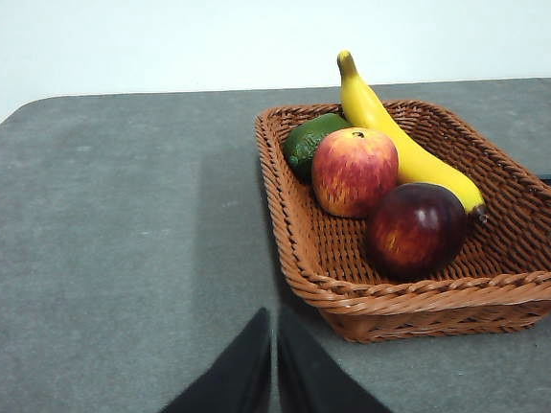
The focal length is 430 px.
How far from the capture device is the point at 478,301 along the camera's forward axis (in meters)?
0.215

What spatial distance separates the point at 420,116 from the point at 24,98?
23.28 inches

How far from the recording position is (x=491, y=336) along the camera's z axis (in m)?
0.271

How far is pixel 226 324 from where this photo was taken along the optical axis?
0.278 metres

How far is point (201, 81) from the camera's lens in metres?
0.704

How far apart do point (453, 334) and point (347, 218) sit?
130mm

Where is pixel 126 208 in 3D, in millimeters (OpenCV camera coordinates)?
(-138, 2, 403)

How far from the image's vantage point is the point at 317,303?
0.214 m

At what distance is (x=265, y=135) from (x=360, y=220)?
0.372 feet

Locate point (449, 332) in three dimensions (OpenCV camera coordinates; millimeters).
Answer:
(105, 76, 263)

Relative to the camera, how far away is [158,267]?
1.076 feet

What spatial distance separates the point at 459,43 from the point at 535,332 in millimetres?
583

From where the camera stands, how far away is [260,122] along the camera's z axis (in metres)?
0.422

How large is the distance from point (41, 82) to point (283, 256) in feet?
1.988

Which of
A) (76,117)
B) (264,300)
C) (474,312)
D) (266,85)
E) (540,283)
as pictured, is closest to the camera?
(540,283)

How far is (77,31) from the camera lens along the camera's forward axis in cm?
64.2

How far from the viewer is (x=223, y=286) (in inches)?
12.22

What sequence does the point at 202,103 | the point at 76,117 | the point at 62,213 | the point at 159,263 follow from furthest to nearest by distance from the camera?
the point at 202,103 → the point at 76,117 → the point at 62,213 → the point at 159,263

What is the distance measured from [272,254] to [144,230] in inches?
4.53

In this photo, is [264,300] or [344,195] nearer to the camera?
[264,300]

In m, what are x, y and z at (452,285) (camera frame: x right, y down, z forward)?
(0.088, 0.039, 0.217)

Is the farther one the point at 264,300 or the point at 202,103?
the point at 202,103

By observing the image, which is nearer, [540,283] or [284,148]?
[540,283]
